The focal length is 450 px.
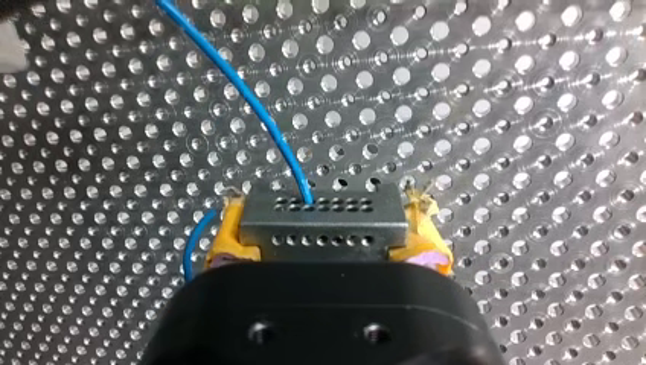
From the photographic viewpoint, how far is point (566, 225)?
0.248 metres

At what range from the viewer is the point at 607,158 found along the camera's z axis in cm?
23.1

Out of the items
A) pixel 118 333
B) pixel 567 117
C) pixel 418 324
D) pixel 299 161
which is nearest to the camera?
pixel 418 324

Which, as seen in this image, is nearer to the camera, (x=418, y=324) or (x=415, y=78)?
(x=418, y=324)

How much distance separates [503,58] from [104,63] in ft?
0.763

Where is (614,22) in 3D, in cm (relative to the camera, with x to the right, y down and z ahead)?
(13.5, -7.6, 21.0)

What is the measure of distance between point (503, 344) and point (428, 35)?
190 mm

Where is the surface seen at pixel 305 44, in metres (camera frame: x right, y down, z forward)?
(-0.009, -0.078, 0.249)

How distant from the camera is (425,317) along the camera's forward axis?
0.249 feet

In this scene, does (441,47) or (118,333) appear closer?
(441,47)

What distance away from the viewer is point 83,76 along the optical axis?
293 mm

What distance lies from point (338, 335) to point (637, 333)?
0.262 metres

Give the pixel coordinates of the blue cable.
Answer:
[252, 98]

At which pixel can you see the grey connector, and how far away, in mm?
(320, 222), 118 mm

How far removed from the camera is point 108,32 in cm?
27.6

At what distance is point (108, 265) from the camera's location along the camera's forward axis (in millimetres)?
343

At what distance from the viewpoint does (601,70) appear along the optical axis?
0.716 feet

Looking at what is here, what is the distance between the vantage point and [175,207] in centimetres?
30.9

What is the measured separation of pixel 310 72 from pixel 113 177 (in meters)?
0.158
